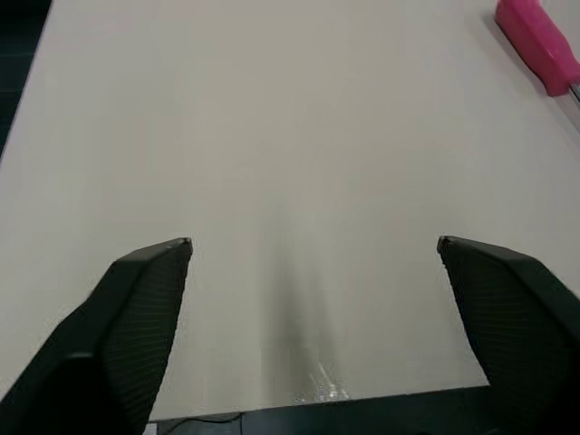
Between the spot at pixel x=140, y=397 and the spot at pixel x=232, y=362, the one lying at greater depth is the spot at pixel x=232, y=362.
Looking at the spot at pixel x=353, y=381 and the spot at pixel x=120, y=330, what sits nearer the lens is the spot at pixel x=120, y=330.
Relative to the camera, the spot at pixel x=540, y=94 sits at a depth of 218 mm.
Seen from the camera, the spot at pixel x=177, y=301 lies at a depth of 90 mm.
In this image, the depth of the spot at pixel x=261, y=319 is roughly 166 mm.
